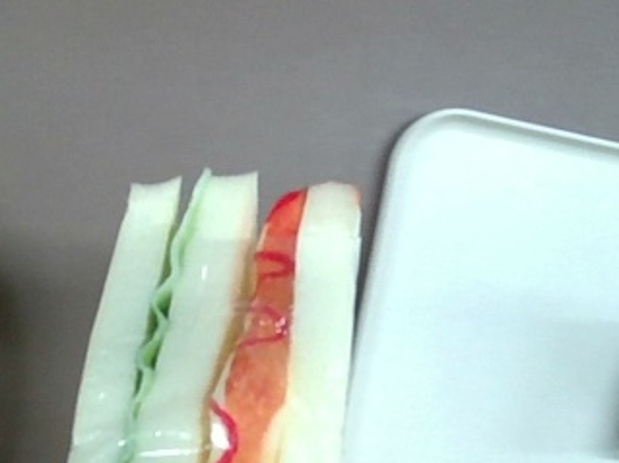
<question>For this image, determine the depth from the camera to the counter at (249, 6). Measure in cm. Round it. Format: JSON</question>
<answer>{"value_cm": 40}</answer>
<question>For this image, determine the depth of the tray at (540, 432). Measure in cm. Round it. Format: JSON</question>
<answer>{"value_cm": 43}</answer>
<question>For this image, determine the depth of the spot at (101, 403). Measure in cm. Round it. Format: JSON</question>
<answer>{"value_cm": 12}</answer>
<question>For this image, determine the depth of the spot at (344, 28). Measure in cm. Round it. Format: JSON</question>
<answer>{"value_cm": 41}</answer>
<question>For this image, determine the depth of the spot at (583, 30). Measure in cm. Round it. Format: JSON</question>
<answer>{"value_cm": 42}</answer>
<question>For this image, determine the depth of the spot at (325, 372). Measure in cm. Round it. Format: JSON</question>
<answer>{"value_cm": 12}</answer>
